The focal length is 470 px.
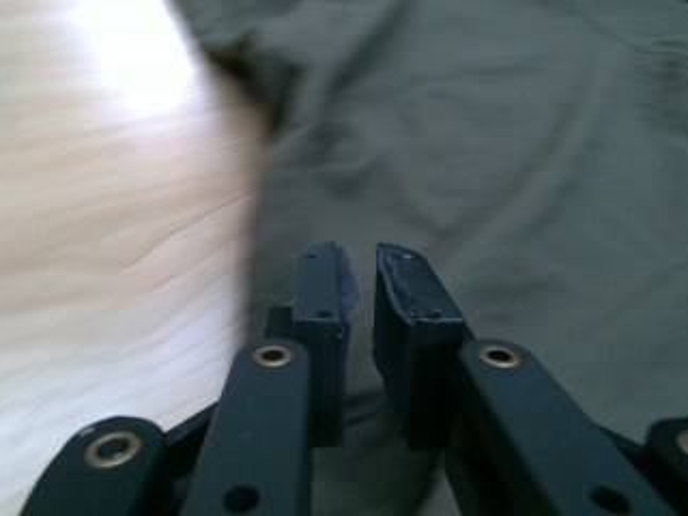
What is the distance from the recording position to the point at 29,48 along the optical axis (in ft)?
0.615

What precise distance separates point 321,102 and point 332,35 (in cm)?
4.9

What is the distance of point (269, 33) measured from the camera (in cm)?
21.7

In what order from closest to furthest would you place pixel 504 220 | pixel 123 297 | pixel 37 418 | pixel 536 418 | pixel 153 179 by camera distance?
pixel 536 418 < pixel 37 418 < pixel 123 297 < pixel 153 179 < pixel 504 220

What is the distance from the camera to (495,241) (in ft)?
0.639

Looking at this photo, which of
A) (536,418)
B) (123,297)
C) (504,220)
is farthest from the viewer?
(504,220)

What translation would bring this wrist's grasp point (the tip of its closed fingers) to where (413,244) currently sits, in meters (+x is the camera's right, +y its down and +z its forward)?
(0.024, -0.013, 0.069)

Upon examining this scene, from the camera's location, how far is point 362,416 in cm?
12.7

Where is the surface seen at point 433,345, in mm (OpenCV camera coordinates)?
(15, 14, 78)

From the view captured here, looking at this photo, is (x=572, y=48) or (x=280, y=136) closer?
(x=280, y=136)

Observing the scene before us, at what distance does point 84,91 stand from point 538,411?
0.653 ft

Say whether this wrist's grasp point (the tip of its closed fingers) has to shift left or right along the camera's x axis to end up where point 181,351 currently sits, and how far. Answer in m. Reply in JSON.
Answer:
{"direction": "left", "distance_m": 0.053}

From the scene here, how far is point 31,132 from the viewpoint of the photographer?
16.7 centimetres

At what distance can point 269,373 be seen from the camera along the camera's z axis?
68 millimetres

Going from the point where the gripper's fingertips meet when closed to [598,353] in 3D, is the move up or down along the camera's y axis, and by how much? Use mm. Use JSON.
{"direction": "down", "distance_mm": 29}

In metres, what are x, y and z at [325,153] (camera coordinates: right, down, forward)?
(-0.008, -0.043, 0.192)

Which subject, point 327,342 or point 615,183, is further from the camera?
point 615,183

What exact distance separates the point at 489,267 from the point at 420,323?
120mm

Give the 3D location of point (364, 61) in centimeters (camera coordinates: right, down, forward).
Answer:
(1.0, -9.5, 22.6)

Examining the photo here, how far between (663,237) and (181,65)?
22.9 cm

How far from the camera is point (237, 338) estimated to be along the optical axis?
149 mm

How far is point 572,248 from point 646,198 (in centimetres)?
5.4

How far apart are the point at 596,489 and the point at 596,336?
15.4cm

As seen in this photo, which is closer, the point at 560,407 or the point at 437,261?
the point at 560,407

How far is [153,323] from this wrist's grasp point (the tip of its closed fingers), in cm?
7.1

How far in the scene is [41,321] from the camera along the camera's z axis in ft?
0.443

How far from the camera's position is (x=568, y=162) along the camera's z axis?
0.229m
